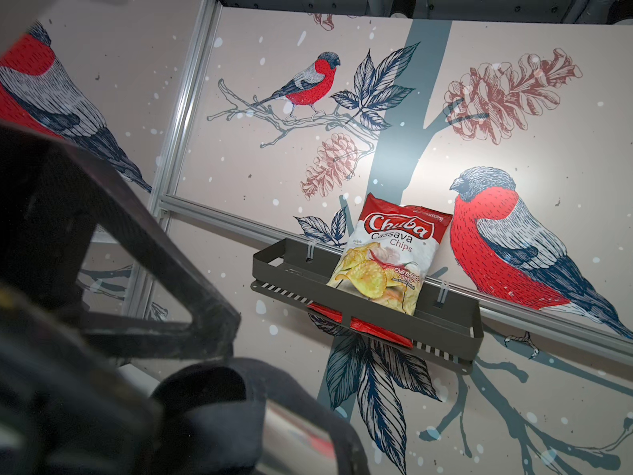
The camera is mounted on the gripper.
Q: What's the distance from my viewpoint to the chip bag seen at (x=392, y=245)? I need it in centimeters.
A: about 49 centimeters
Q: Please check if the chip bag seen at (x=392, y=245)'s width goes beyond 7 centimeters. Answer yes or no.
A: yes
